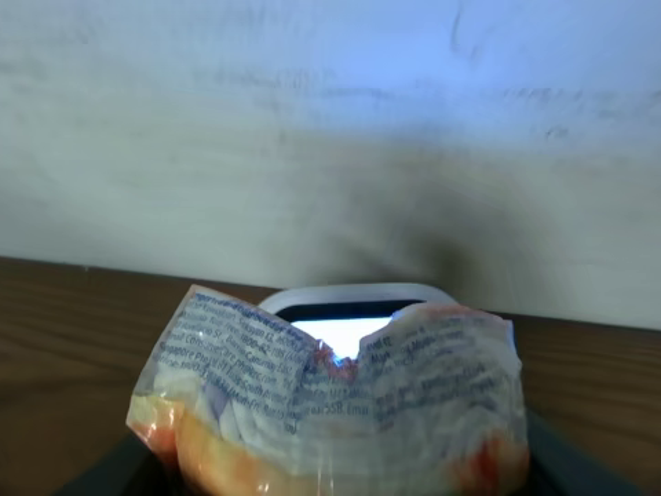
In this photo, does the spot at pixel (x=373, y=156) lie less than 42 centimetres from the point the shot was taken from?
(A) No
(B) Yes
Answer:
B
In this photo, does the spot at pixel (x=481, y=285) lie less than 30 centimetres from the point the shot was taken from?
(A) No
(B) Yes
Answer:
B
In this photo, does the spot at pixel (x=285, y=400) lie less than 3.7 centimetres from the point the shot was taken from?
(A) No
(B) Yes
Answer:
A
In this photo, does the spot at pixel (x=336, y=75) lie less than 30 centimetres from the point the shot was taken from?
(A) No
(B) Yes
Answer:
B
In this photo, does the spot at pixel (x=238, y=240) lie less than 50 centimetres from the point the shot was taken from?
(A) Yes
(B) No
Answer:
A
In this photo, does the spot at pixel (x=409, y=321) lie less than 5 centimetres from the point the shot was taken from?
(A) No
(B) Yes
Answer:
A
